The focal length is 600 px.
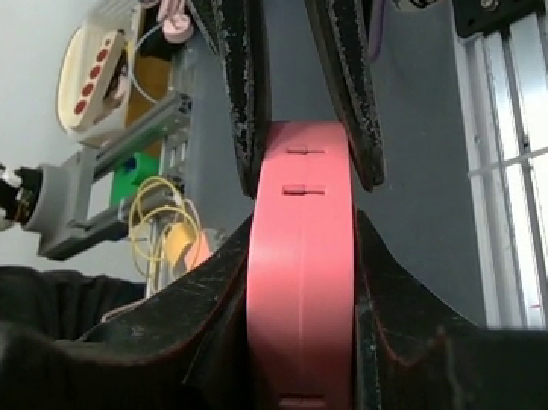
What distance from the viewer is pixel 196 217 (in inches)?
26.84

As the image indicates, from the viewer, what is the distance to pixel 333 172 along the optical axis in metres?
0.11

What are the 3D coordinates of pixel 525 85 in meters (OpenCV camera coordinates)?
(0.175, -0.082, 0.395)

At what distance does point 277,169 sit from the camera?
107 millimetres

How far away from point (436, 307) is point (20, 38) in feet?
6.53

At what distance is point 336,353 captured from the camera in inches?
3.64

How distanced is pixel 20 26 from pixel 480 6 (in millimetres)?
1763

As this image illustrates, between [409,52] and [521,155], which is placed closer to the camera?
[521,155]

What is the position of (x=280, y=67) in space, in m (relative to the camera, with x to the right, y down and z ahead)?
(0.007, -0.151, 0.649)

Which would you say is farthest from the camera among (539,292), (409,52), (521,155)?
(409,52)

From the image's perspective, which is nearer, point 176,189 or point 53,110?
point 176,189

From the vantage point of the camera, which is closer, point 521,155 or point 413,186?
point 521,155

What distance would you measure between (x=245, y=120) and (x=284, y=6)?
0.59m

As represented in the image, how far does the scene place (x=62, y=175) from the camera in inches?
38.68

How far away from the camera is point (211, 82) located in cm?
76.7

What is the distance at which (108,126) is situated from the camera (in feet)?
4.09

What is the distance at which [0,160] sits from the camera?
65.32 inches

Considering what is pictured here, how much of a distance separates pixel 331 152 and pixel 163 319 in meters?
0.04

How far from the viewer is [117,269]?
112.6 centimetres

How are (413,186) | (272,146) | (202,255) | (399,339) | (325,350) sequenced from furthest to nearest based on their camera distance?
(202,255)
(413,186)
(272,146)
(325,350)
(399,339)

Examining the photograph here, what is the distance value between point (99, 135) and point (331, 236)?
1.25 m

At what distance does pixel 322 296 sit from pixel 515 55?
376 mm

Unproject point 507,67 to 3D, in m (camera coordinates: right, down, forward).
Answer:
(0.169, -0.099, 0.410)
